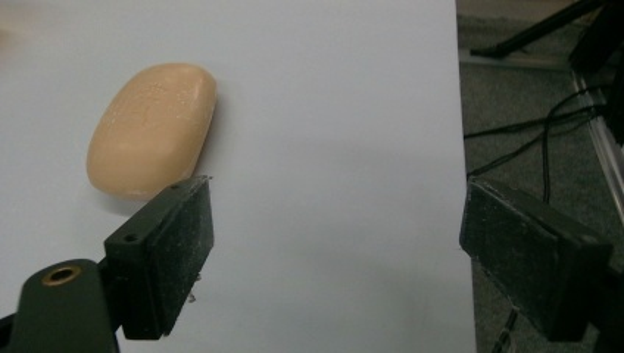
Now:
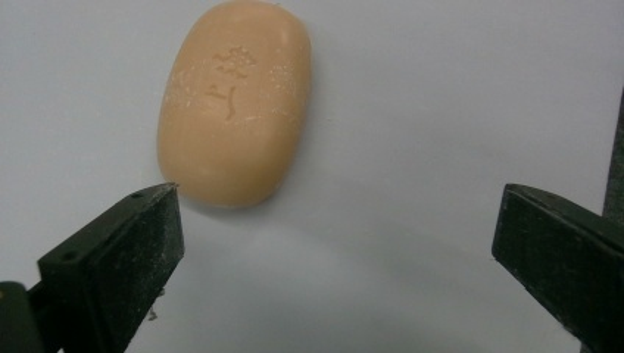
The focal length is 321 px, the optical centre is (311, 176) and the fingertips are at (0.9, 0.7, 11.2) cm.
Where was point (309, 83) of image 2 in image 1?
[214, 109]
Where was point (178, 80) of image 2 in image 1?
[109, 110]
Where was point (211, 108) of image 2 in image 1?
[129, 120]
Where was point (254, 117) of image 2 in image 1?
[162, 122]
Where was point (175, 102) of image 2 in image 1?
[105, 122]
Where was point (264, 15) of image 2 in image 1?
[177, 66]
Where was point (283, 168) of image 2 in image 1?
[188, 159]
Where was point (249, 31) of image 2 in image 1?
[164, 75]
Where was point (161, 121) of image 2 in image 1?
[92, 137]
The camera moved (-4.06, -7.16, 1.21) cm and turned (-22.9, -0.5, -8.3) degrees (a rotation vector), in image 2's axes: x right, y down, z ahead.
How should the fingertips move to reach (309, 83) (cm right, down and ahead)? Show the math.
Same point in image 1: (214, 109)
Lens distortion: small
Without the rotation = (214, 109) rotated by (22.9, 0.5, 8.3) degrees = (221, -63)
Disparity in y = -63 − 83 = -146 px
Pixels from centre = -63 − 176 = -239 px
Depth = (focal length × move down − pixels from centre × move ahead) / disparity = (321 × (-7.16) − (-239) × 1.21) / (-146) = (-2298.36 − (-289.19)) / (-146) = -2009.17 / (-146) = 13.8 cm
Right of the camera = (x − centre x) × depth / focal length = (309 − 311) × 13.8 / 321 = -0.1 cm
Down from the camera = (y − centre y) × depth / focal length = (83 − 176) × 13.8 / 321 = -4.0 cm
From the fingertips = (right, down, depth) − fingertips = (-0.1, -4.0, 13.8) − (0.9, 0.7, 11.2) = (-1.0, -4.7, 2.6) cm
Is that point where the fingertips would close? no
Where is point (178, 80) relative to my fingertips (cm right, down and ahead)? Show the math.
Same point in image 1: (109, 110)
Lens distortion: small
Without the rotation = (109, 110) rotated by (22.9, 0.5, 8.3) degrees = (95, -81)
Disparity in y = -81 − 80 = -161 px
Pixels from centre = -81 − 176 = -257 px
Depth = (focal length × move down − pixels from centre × move ahead) / disparity = (321 × (-7.16) − (-257) × 1.21) / (-161) = (-2298.36 − (-310.97)) / (-161) = -1987.39 / (-161) = 12.3 cm
Right of the camera = (x − centre x) × depth / focal length = (178 − 311) × 12.3 / 321 = -5.1 cm
Down from the camera = (y − centre y) × depth / focal length = (80 − 176) × 12.3 / 321 = -3.7 cm
From the fingertips = (right, down, depth) − fingertips = (-5.1, -3.7, 12.3) − (0.9, 0.7, 11.2) = (-6.0, -4.4, 1.1) cm
Is that point where the fingertips would close? no
